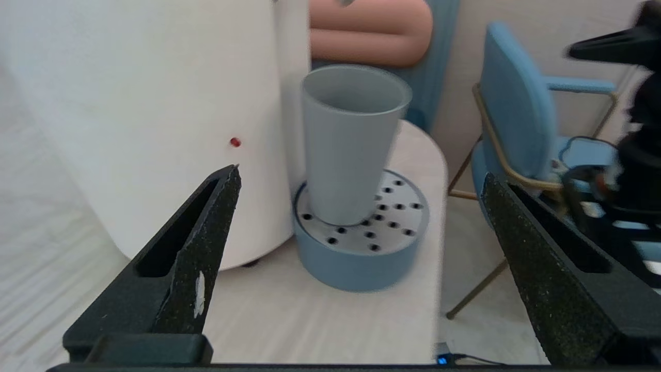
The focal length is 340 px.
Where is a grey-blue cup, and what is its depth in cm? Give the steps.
Position in the image: (357, 97)
Endpoints: (356, 65), (356, 223)
Apparent span = 223 - 65 = 158 px
True span ≈ 13.1 cm
Depth = focal length × true span / apparent span = 340 × 13.1 / 158 = 28.2 cm
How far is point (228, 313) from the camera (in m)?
0.274
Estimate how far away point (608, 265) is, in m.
0.080
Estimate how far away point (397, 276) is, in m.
0.292
